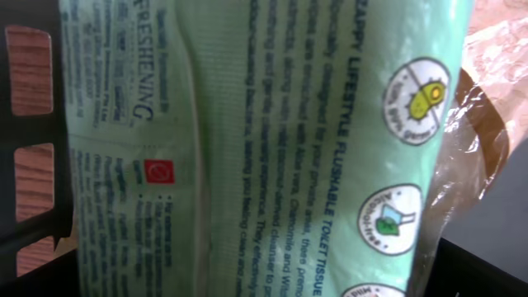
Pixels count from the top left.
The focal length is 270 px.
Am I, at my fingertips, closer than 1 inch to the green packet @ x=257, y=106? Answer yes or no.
No
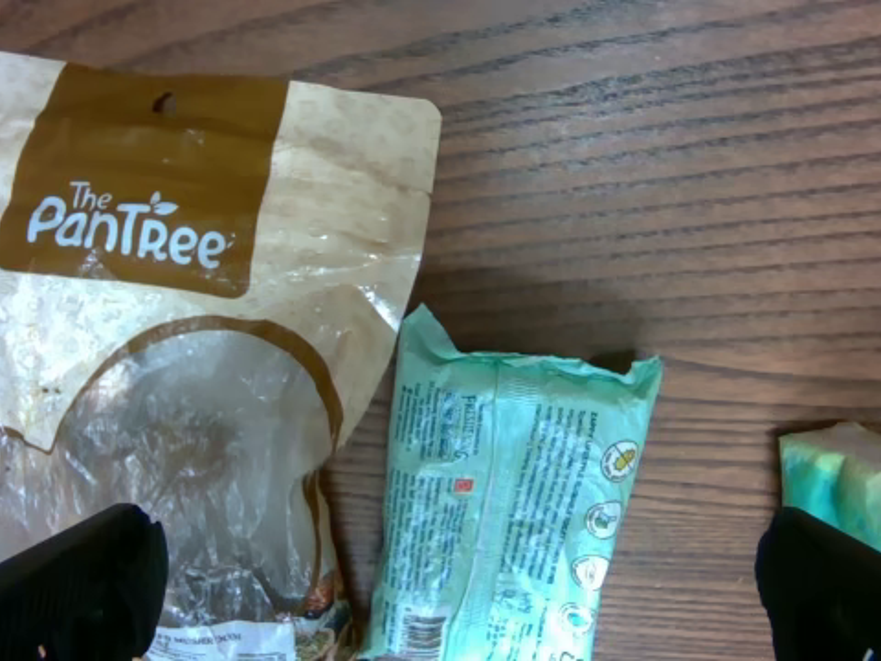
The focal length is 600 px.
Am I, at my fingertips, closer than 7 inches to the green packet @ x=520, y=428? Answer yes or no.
Yes
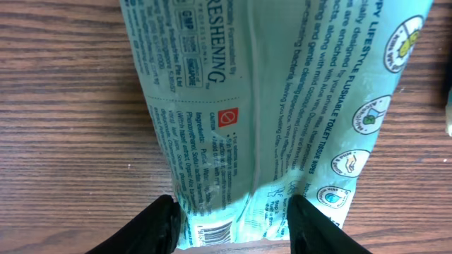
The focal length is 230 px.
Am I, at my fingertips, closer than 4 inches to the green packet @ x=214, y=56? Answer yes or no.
Yes
